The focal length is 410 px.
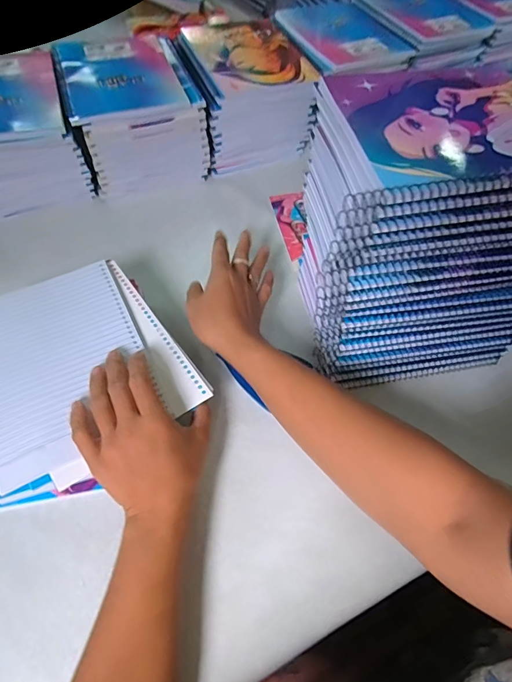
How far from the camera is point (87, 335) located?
40.0 centimetres

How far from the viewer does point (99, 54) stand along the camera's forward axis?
0.566m

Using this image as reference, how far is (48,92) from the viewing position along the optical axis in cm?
51.1

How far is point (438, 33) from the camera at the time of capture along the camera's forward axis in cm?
64.7

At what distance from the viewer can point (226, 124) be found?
557 millimetres

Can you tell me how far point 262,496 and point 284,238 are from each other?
338 mm

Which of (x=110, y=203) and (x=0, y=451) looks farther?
(x=110, y=203)

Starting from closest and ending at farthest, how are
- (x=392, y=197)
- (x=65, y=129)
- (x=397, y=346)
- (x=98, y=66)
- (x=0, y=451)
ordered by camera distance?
(x=392, y=197)
(x=0, y=451)
(x=397, y=346)
(x=65, y=129)
(x=98, y=66)

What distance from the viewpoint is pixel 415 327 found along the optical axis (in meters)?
0.381

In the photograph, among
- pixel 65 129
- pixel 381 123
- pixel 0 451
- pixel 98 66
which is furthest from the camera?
pixel 98 66

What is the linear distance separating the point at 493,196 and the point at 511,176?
0.015 meters

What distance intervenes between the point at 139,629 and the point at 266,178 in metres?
0.564

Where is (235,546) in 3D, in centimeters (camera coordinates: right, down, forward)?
(-1.7, 17.5, 34.4)

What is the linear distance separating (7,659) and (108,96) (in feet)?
1.921

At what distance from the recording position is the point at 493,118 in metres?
0.300

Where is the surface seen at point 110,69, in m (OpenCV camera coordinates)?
(-0.196, -0.366, 0.547)

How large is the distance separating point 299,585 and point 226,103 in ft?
1.831

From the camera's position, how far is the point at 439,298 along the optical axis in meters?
0.354

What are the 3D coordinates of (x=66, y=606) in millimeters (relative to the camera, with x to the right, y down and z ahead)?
(-152, 213, 325)

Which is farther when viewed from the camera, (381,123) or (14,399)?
(14,399)

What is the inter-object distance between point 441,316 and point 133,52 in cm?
54.9

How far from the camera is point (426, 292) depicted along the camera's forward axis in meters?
0.343

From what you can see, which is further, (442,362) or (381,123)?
(442,362)
